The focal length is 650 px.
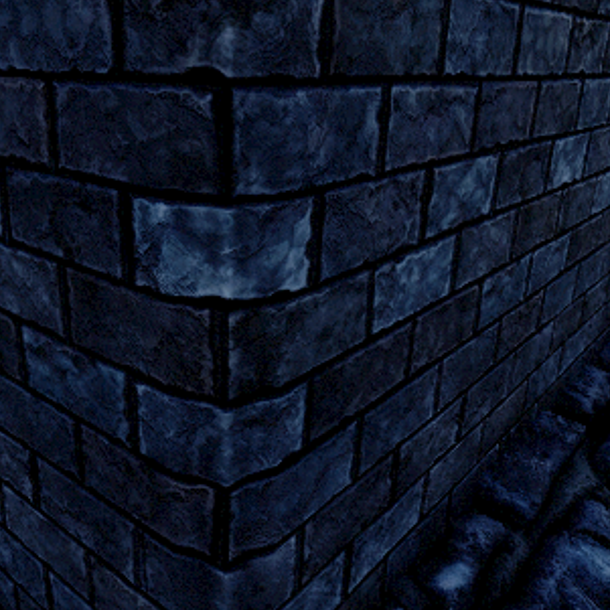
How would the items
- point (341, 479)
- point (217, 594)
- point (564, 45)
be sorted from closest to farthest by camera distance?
point (217, 594) < point (341, 479) < point (564, 45)

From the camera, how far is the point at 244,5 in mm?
974

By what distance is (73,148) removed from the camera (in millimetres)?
1207

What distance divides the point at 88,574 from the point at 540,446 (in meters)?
1.93

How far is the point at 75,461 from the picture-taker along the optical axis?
1515mm

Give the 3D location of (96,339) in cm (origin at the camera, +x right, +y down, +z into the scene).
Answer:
(-44, 7, 133)

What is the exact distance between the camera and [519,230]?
2.15 meters

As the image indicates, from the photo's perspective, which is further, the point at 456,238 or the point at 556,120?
the point at 556,120

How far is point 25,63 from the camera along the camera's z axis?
123cm

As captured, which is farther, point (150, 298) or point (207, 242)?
point (150, 298)

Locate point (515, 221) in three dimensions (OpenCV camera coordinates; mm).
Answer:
(649, -261, 2093)

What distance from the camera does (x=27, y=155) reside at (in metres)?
1.31

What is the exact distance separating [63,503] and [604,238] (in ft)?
8.65

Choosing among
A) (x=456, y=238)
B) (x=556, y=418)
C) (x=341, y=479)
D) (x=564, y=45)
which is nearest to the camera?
(x=341, y=479)

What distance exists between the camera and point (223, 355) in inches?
45.5

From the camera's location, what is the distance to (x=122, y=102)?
109 cm

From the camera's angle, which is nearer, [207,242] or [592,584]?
[207,242]

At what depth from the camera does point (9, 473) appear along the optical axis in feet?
5.82

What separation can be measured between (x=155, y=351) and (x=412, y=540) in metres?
1.23

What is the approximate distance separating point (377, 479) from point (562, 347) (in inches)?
63.4

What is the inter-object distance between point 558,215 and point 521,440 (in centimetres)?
95

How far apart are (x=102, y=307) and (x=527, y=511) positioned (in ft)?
5.89

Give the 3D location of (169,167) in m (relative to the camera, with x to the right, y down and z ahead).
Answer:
(-0.23, -0.23, 1.07)
